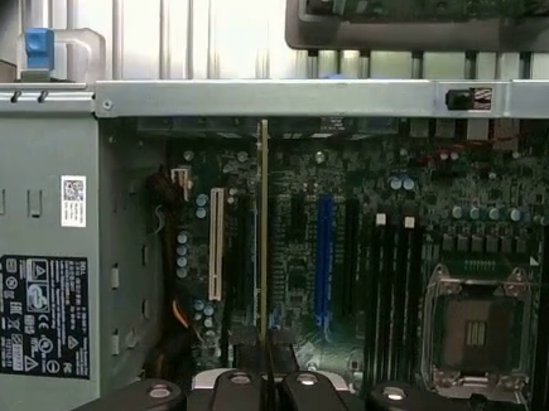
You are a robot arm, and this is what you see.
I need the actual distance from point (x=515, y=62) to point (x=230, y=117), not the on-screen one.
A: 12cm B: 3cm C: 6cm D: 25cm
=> D
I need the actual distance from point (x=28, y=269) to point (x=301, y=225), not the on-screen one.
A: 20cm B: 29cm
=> A
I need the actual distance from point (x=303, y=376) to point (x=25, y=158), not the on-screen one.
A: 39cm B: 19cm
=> B
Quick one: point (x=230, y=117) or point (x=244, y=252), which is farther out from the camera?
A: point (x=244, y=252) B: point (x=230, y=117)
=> A
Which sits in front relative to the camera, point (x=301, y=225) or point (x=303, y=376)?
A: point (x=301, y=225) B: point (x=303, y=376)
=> B
